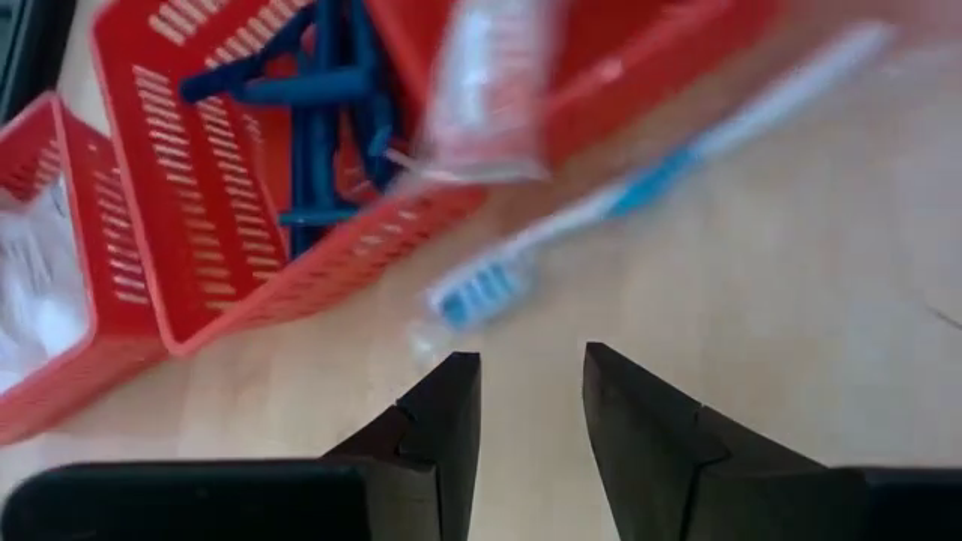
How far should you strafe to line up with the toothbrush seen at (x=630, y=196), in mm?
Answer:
38 mm right
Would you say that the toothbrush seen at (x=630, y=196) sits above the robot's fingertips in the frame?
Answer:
yes
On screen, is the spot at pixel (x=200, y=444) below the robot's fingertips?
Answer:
yes
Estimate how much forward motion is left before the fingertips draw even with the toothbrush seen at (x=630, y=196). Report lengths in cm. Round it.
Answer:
7 cm
